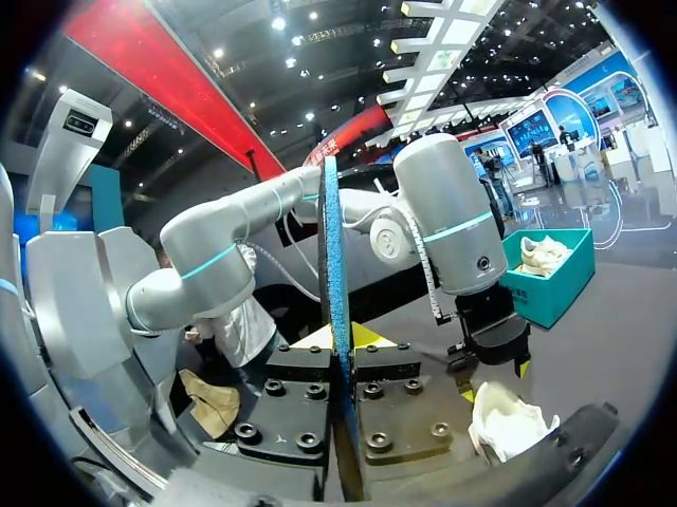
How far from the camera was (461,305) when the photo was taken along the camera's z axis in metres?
0.248

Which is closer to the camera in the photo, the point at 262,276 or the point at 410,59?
the point at 262,276

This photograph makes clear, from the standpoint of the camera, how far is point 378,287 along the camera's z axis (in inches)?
105.87

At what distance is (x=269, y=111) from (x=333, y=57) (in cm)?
224.0

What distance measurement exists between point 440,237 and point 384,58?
6364 millimetres

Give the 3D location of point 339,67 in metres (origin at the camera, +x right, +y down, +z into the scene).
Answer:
(-0.115, -4.405, 4.334)

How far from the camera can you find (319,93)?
503.6cm

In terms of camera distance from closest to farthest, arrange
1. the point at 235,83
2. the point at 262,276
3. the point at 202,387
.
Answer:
the point at 202,387
the point at 262,276
the point at 235,83

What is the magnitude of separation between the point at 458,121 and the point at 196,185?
28.636 ft

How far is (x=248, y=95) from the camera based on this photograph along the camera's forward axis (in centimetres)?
431.9

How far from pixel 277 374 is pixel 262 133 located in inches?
268.89

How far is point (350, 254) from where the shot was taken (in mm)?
2639

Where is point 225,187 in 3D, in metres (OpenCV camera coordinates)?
(-3.398, -1.617, 5.717)

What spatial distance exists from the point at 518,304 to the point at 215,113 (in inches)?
239.66

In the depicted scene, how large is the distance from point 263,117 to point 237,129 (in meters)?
0.804

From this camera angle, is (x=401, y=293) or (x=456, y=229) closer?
(x=456, y=229)

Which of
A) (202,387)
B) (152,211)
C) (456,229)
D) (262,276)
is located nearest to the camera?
(456,229)

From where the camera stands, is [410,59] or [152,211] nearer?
[410,59]

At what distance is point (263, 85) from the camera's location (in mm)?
4189

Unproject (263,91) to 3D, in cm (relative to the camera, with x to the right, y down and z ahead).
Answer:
(-197.3, -377.0, 437.6)

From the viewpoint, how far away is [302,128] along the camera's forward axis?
5.966 metres

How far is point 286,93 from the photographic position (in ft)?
15.365

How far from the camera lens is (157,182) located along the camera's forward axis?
5082 mm
